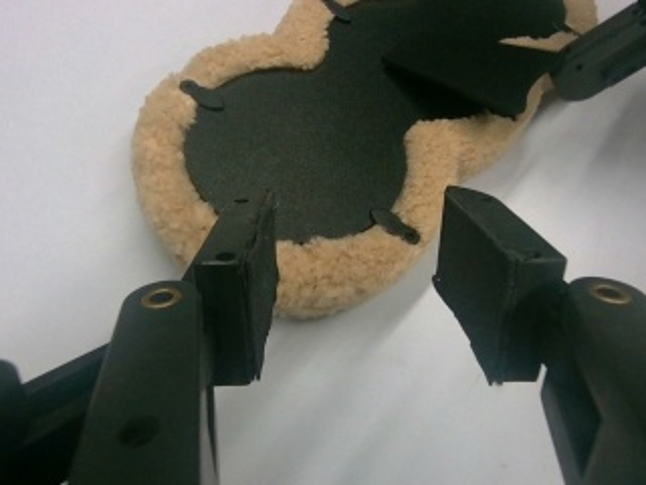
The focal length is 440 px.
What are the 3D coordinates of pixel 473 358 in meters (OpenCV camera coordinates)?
(0.060, 0.047, 0.174)

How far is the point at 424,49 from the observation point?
212 millimetres

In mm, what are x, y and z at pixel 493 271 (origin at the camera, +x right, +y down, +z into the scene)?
(33, 6, 84)

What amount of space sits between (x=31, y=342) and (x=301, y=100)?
13.9 centimetres

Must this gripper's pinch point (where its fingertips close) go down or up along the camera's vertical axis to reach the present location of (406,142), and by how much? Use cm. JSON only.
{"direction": "up", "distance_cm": 3.8}

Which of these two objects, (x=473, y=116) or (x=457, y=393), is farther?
(x=473, y=116)

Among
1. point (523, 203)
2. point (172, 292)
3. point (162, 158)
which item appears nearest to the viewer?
point (172, 292)

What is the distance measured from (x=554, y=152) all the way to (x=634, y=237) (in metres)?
0.059

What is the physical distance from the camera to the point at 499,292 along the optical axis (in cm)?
8.2

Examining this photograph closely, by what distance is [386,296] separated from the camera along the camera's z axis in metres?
0.182

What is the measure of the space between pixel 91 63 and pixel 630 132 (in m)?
0.300

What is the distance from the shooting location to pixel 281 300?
0.492 feet

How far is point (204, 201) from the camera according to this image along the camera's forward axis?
16.2 centimetres

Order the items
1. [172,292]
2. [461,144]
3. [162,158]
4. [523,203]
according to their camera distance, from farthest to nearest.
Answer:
[523,203]
[461,144]
[162,158]
[172,292]

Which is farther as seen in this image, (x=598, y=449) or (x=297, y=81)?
(x=297, y=81)

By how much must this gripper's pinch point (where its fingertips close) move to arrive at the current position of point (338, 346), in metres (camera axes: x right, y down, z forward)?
(-0.001, 0.045, 0.061)

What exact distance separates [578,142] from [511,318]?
0.680ft

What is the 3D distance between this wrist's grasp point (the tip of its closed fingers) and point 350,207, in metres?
0.062

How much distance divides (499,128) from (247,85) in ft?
0.375

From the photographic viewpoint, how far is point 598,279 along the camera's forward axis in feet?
0.252

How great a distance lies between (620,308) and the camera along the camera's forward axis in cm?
7.0

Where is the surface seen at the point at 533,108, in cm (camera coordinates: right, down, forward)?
(10.2, -6.5, 20.9)

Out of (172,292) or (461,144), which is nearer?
(172,292)

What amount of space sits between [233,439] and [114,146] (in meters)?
0.135

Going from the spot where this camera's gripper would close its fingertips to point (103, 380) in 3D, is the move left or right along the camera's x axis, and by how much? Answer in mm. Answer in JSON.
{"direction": "left", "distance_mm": 37}

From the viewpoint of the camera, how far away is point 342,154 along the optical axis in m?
0.180

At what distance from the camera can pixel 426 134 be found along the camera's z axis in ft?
0.617
